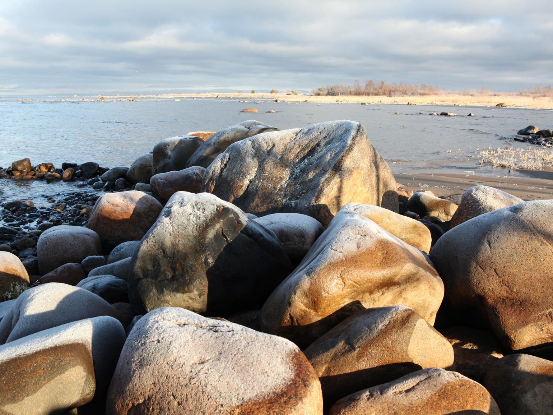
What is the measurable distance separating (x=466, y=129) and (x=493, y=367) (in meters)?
29.0

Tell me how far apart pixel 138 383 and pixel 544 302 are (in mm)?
3070

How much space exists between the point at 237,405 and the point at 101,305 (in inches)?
91.9

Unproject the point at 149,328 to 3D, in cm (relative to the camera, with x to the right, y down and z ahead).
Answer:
(-81, 77, 277)

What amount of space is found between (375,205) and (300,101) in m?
73.2

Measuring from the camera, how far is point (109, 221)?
763 centimetres

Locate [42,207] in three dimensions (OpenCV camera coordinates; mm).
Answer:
(-5982, -1, 11210)

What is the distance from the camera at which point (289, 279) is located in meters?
3.70

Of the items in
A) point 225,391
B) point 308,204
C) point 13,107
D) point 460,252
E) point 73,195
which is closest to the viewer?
point 225,391

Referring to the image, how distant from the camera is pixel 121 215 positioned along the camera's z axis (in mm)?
7712

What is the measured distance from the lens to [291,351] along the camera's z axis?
262 centimetres

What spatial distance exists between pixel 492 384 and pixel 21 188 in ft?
46.8

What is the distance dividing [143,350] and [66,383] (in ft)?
2.16

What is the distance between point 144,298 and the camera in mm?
4197

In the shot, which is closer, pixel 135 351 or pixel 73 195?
pixel 135 351

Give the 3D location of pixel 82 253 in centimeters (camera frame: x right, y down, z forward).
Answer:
(-306, 73, 691)

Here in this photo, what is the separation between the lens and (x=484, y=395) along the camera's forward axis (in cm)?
247

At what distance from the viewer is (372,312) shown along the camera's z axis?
3.12 metres

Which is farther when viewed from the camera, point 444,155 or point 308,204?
point 444,155

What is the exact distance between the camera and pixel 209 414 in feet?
7.33

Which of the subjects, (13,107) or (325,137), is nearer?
(325,137)

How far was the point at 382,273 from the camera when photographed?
11.2 feet

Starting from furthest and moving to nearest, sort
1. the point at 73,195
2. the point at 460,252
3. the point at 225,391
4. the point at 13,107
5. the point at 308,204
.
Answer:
the point at 13,107 → the point at 73,195 → the point at 308,204 → the point at 460,252 → the point at 225,391
